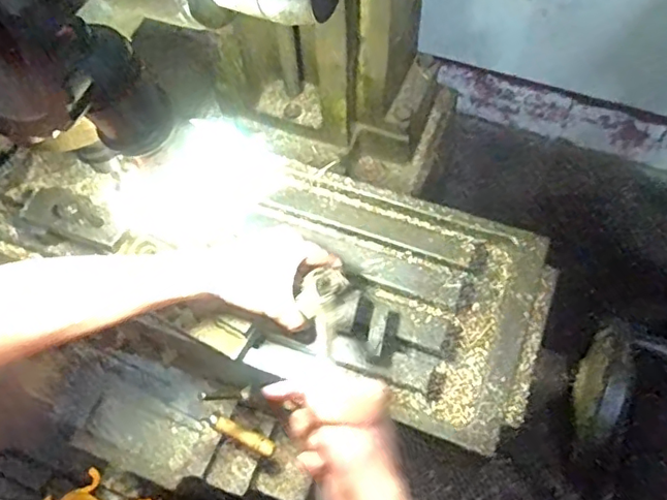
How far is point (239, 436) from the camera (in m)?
0.71
